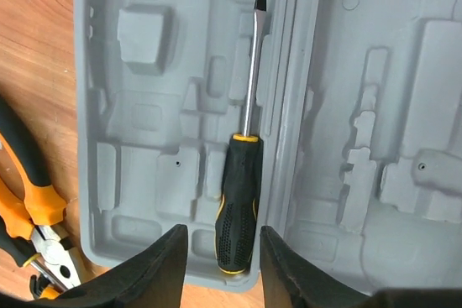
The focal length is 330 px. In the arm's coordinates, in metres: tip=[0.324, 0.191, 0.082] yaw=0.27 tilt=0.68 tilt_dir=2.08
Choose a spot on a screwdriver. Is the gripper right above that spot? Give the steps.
Screwdriver: at (238, 209)
Going straight down, the gripper lands at: (238, 211)
Gap right in the picture ≈ 0.000 m
Gap up in the picture ≈ 0.001 m
Picture right, in the arm's axes = (cos(yaw), sin(yaw)) = (cos(0.27), sin(0.27)) = (0.964, 0.267)
Picture up, in the arm's axes = (-sin(yaw), cos(yaw)) = (-0.267, 0.964)
Move = gap right × picture right + gap up × picture up = 0.000 × (0.964, 0.267) + 0.001 × (-0.267, 0.964) = (0.000, 0.001) m
Goal = tip + move = (0.324, 0.191) + (0.000, 0.001) = (0.324, 0.192) m
Length of the move = √(0.000² + 0.001²) = 0.001 m
Lined up (within 0.02 m)? 0.001 < 0.02, so yes
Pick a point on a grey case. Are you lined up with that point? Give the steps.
Grey case: at (382, 94)
Going straight down, the gripper lands at: (238, 211)
Gap right in the picture ≈ 0.075 m
Gap up in the picture ≈ 0.064 m
Picture right, in the arm's axes = (cos(yaw), sin(yaw)) = (cos(0.27), sin(0.27)) = (0.964, 0.267)
Picture up, in the arm's axes = (-sin(yaw), cos(yaw)) = (-0.267, 0.964)
Move = gap right × picture right + gap up × picture up = 0.075 × (0.964, 0.267) + 0.064 × (-0.267, 0.964) = (0.055, 0.082) m
Goal = tip + move = (0.324, 0.191) + (0.055, 0.082) = (0.379, 0.273) m
Length of the move = √(0.055² + 0.082²) = 0.099 m
Lined up (within 0.02 m)? 0.099 ≥ 0.02, so no
